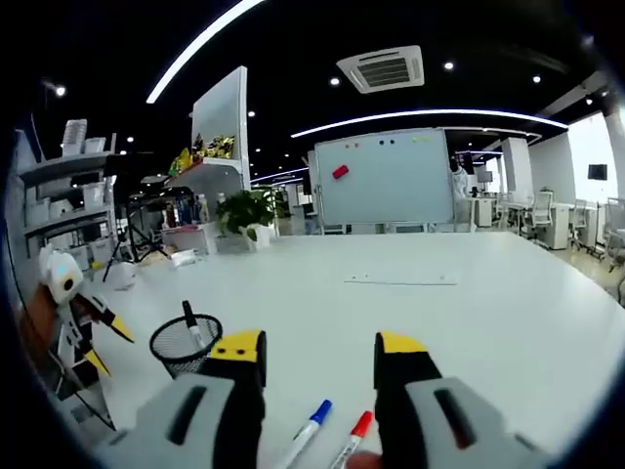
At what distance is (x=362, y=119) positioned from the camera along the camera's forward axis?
141.19 inches

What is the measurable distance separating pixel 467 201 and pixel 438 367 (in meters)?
2.137

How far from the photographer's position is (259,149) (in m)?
5.105

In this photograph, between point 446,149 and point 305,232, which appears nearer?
point 446,149

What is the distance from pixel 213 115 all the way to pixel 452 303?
70.34 inches

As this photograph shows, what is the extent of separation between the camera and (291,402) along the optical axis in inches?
6.75

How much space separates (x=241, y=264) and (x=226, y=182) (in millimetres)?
762

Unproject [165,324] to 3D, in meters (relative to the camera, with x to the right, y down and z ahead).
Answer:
(-0.178, 0.102, 0.165)

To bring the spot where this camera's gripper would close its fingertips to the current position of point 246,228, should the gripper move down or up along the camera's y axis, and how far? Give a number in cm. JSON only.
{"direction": "up", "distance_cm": 8.8}

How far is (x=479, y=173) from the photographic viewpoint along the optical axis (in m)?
4.475

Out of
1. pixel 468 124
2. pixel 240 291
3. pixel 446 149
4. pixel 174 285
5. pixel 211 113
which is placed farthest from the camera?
pixel 468 124

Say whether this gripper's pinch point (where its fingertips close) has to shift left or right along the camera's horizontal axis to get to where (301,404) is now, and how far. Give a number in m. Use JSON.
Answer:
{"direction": "left", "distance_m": 0.035}

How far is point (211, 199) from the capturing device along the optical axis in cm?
133.9

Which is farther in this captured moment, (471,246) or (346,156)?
(346,156)

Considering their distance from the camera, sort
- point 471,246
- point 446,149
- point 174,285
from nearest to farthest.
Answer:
1. point 174,285
2. point 471,246
3. point 446,149

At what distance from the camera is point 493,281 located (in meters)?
0.344

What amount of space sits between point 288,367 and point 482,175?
654.6cm

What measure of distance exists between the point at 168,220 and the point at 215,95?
41.91 inches

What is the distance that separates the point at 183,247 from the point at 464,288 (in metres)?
1.441

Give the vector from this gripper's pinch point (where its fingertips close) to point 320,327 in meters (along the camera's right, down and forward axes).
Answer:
(-0.015, 0.101, 0.193)

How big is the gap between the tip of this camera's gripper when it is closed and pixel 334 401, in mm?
133

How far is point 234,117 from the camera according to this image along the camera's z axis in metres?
1.148

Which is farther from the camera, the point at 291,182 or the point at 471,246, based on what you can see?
the point at 291,182

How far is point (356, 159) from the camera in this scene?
4.159 ft

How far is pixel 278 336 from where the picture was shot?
0.995 feet

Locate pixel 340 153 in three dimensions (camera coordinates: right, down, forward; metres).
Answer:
(0.117, -0.546, 1.309)

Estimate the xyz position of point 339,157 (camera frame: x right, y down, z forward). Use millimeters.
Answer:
(110, -519, 1317)
